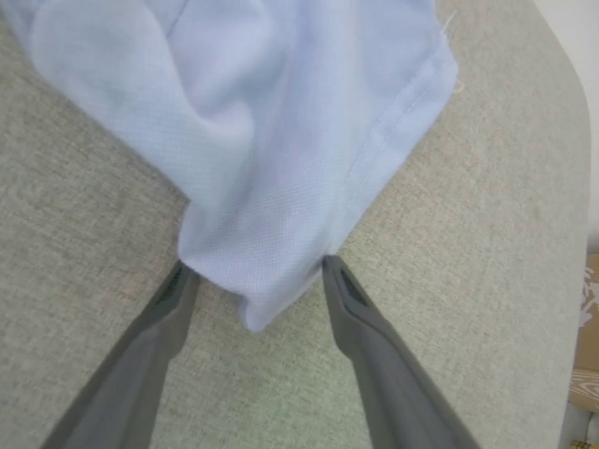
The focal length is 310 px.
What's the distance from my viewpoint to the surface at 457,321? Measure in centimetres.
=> 14.9 centimetres.
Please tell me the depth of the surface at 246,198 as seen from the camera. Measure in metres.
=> 0.101 metres.
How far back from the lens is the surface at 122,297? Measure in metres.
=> 0.083 metres.
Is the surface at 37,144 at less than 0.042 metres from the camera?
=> Nope.
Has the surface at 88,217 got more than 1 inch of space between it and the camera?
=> Yep.
